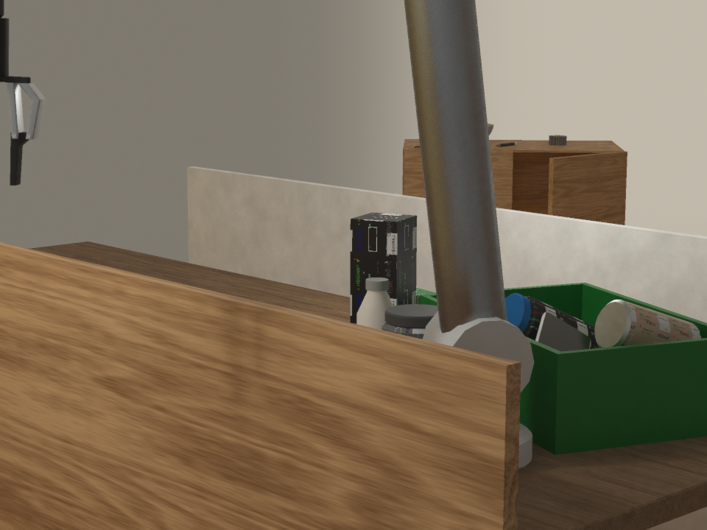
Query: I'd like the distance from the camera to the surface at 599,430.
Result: 5.9ft.
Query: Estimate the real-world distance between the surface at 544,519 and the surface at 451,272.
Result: 1.0ft.
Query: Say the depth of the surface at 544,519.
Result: 5.1ft.
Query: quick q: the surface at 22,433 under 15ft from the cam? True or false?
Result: True.
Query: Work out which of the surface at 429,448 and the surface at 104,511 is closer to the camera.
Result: The surface at 429,448.
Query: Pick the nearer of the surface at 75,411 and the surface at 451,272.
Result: The surface at 451,272.
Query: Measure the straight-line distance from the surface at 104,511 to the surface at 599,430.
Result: 2.1ft.
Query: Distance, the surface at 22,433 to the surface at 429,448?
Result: 2.6ft.
